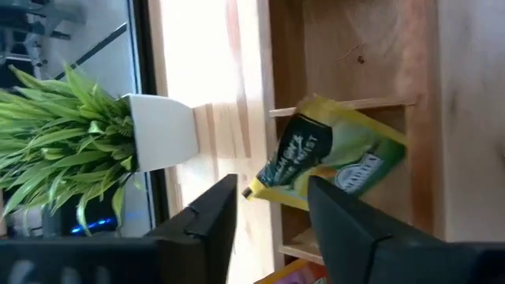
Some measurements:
Operator: Which way in the image, up or down, should the robot move the wooden box seen at <356, 71> to put it at the yellow-green tea packet?
Robot: down
Operator: Based on the image, should the gripper go left or right to retreat from the yellow-green tea packet?
Robot: left
Operator: For horizontal centring in the photo, must the wooden box seen at <356, 71> travel left or right?
Robot: left
